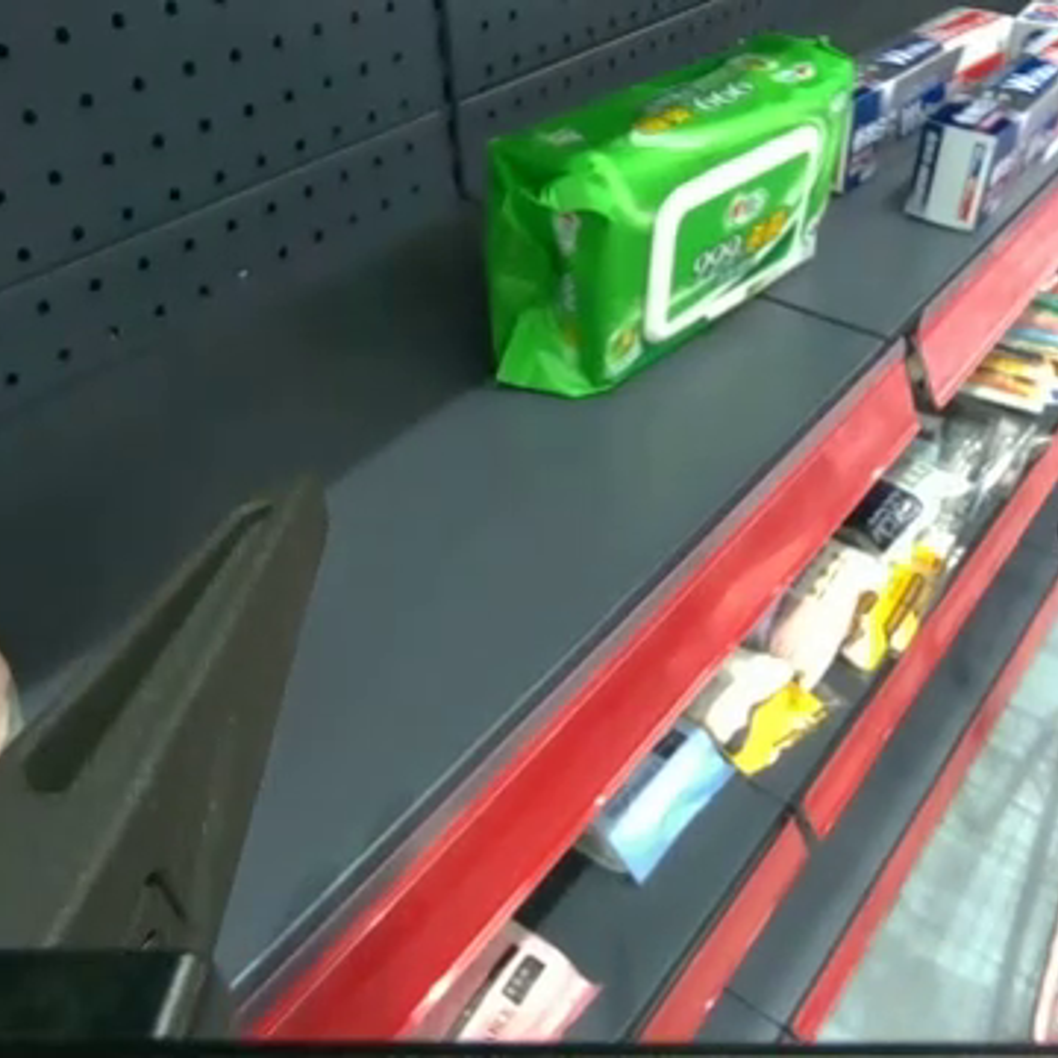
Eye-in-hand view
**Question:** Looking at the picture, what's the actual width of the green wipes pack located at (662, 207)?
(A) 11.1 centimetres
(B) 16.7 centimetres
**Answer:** (A)

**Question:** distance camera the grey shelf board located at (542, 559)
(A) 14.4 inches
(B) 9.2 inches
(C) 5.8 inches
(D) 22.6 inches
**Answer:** (A)

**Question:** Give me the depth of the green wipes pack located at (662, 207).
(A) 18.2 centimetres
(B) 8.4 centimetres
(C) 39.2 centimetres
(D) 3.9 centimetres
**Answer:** (C)

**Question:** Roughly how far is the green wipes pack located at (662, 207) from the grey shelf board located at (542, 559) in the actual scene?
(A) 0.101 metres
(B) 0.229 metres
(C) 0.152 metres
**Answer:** (C)

